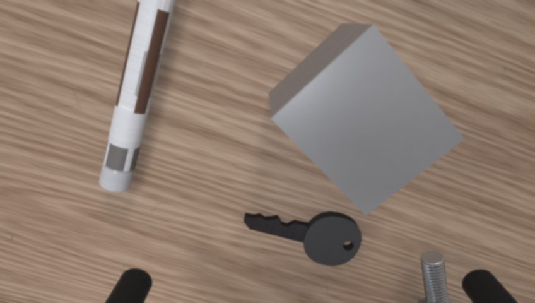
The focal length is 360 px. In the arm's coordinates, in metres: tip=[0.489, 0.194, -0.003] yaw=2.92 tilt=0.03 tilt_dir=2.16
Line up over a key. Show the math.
Key: pixel (315, 235)
Going straight down, the gripper lands at: (297, 230)
Offset right in the picture ≈ 0.006 m
Offset up in the picture ≈ -0.003 m
Picture right, in the arm's axes = (cos(yaw), sin(yaw)) = (cos(2.92), sin(2.92)) = (-0.976, 0.220)
Picture up, in the arm's axes = (-sin(yaw), cos(yaw)) = (-0.220, -0.976)
Move = offset right · picture right + offset up · picture up = 0.006 · (-0.976, 0.220) + (-0.003) · (-0.220, -0.976) = (-0.005, 0.004) m
Target = tip + move = (0.489, 0.194) + (-0.005, 0.004) = (0.484, 0.198) m
Distance to move = √((-0.005)² + 0.004²) = 0.006 m
Lined up before moving (within 0.02 m)? 0.006 < 0.02, so yes
